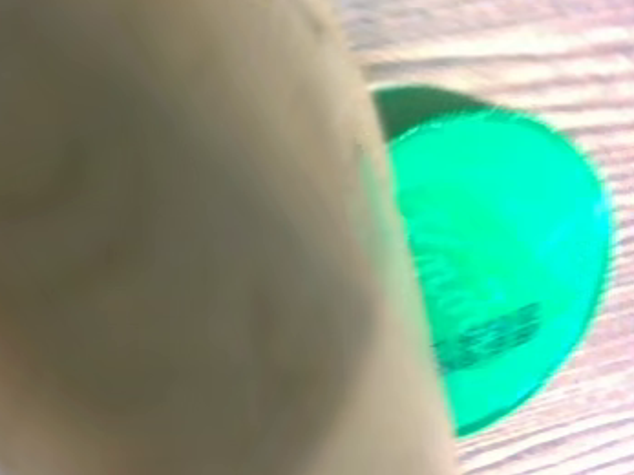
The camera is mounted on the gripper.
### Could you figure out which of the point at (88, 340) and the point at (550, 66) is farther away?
The point at (550, 66).

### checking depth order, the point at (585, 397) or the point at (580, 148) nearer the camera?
The point at (580, 148).

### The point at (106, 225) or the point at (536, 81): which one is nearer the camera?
The point at (106, 225).

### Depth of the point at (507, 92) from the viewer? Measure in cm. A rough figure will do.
20 cm.

